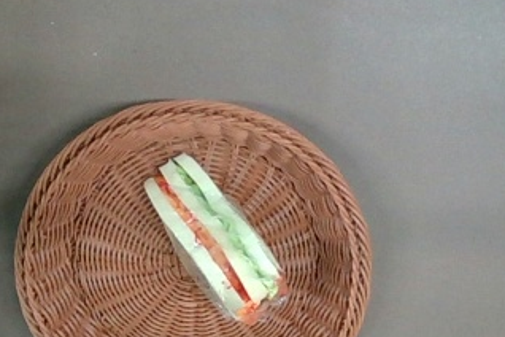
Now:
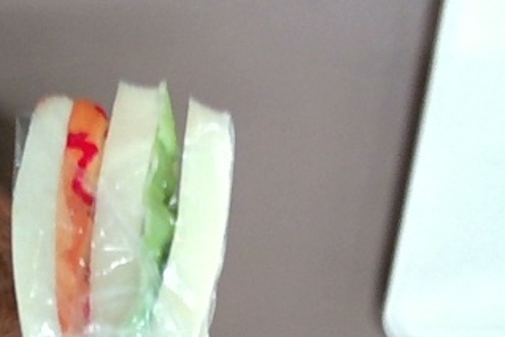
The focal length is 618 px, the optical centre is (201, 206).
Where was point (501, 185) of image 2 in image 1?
out of view
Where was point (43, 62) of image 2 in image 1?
[369, 103]
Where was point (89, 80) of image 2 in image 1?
[398, 117]
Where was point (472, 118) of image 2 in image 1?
out of view
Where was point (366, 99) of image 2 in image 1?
out of view
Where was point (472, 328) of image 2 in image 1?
out of view
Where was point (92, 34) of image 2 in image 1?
[407, 86]
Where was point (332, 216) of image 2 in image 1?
out of view
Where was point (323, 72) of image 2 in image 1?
out of view
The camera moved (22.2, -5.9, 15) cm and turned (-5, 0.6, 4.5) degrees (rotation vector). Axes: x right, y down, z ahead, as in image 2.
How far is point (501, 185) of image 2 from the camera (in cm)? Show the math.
In image 1: out of view, so can't triangulate
Depth by eye ≈ 39.4 cm
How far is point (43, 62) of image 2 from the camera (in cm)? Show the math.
In image 1: (369, 103)
Lens distortion: small
Without the rotation = (369, 103) rotated by (5, -0.6, -4.5) degrees = (354, 34)
Disparity in x = 354 - 43 = 311 px
Pixels from centre = 354 - 201 = 153 px
Depth = (focal length · move right - pixels from centre · move ahead) / disparity = (618 · 22.2 - 153 · 15) / 311 = (13719.6 - 2295) / 311 = 11424.6 / 311 = 36.7 cm
